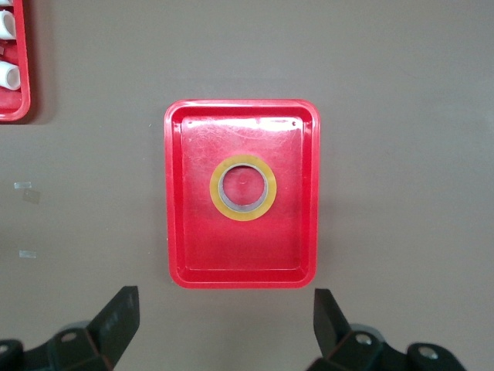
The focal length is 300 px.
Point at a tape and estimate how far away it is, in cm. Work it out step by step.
Position in the image: (242, 212)
Endpoints: (243, 154), (243, 220)
Size in pixels = 220 − 154 = 66 px
Physical size ≈ 10.9 cm
Distance from the camera = focal length × physical size / size in pixels = 300 × 10.9 / 66 = 49.5 cm
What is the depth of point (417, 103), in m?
0.531
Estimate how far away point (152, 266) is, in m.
0.565
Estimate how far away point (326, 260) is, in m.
0.565
